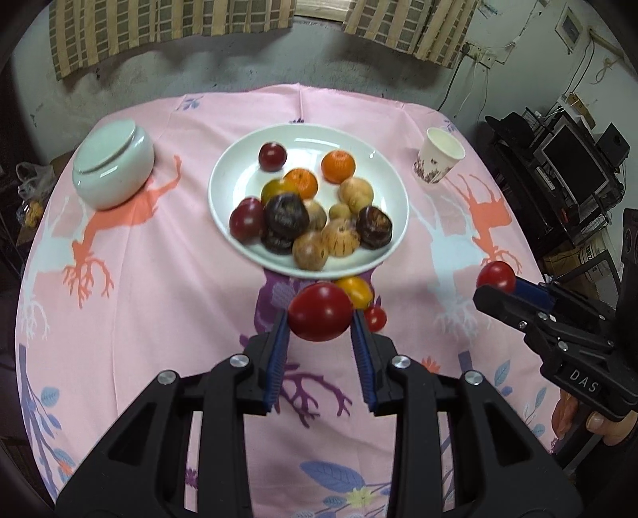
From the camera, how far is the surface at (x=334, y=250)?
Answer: Around 25.7 centimeters
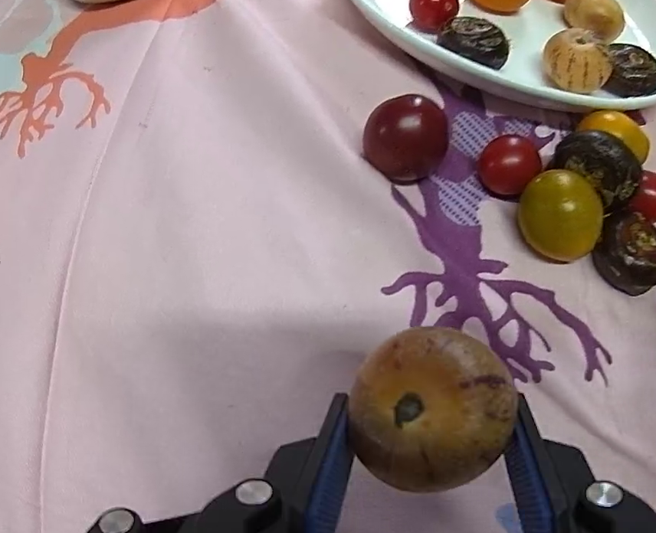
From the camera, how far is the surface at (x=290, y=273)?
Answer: Around 20.2 centimeters
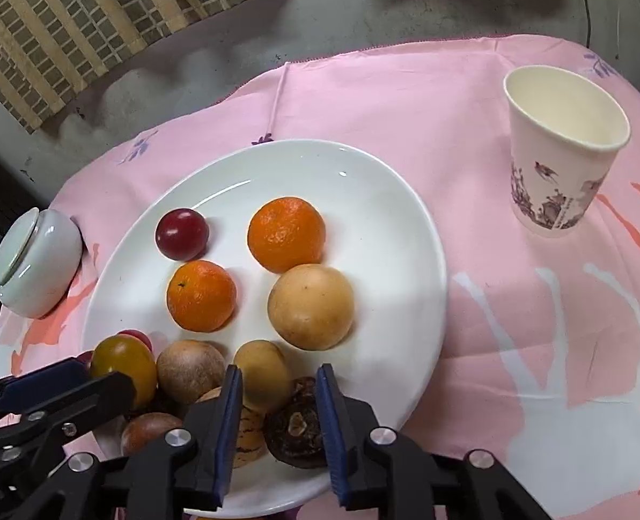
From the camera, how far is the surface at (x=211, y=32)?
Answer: Around 64.8 centimeters
